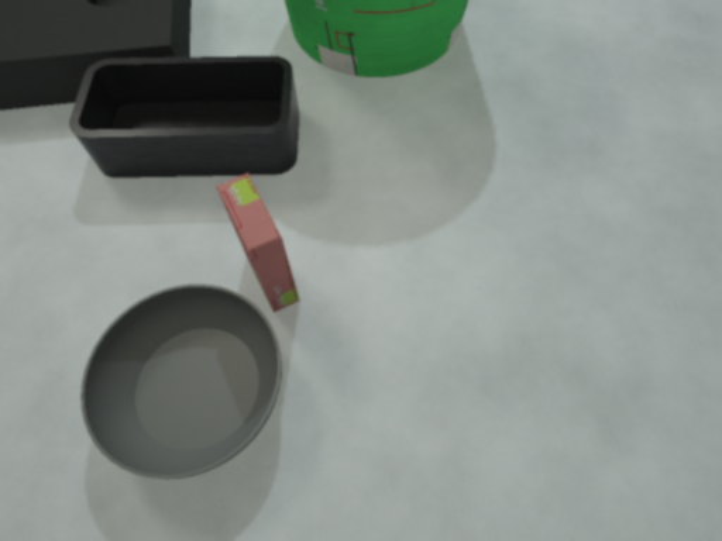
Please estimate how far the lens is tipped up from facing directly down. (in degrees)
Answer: 28
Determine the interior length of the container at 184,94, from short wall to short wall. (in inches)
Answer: 5
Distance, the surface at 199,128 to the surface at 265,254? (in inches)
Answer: 4
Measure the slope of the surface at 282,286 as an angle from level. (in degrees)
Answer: 90
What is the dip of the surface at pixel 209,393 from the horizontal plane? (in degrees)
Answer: 0
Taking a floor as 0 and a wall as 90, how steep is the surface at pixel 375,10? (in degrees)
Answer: 84
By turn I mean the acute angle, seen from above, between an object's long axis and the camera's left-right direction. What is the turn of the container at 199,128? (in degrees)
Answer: 1
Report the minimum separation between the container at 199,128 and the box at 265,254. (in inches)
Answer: 2
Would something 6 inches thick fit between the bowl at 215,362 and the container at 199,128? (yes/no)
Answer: No
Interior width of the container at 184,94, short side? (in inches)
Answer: 2
